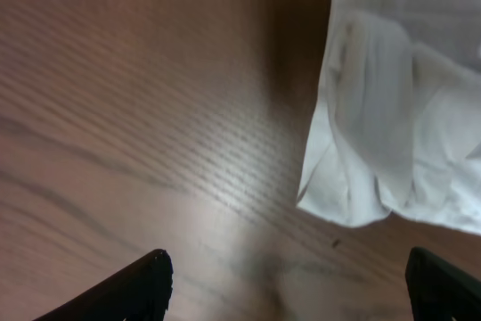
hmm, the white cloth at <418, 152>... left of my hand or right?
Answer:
right
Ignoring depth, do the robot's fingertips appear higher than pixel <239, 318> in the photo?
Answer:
yes
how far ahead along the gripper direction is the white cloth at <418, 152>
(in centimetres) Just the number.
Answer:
9.6
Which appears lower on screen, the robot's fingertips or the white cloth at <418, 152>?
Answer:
the robot's fingertips
